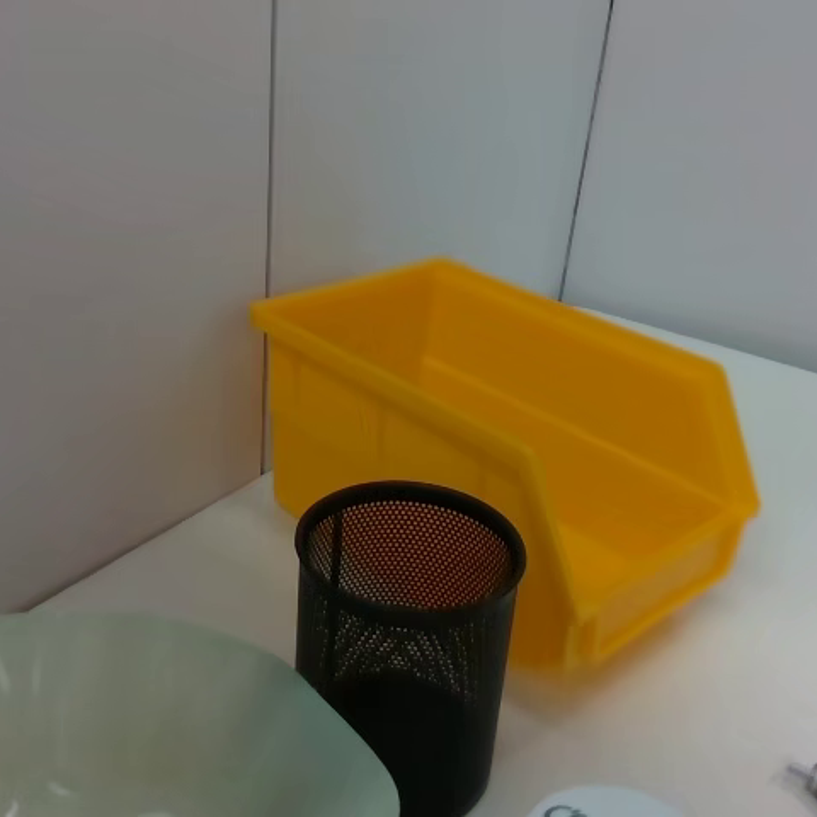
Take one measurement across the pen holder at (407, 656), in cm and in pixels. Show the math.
Physical size ≈ 7.6 cm
Edges: (297, 648), (508, 648)
Apparent size = 508 − 297 = 211 px
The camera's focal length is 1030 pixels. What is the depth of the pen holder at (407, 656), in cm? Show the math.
Depth = focal length × physical size / apparent size = 1030 × 7.6 / 211 = 37.1 cm
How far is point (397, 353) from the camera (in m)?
0.591
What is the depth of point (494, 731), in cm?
39.9
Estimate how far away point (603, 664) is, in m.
0.479
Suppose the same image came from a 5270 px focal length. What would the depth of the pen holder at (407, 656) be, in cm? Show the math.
Depth = focal length × physical size / apparent size = 5270 × 7.6 / 211 = 189.8 cm
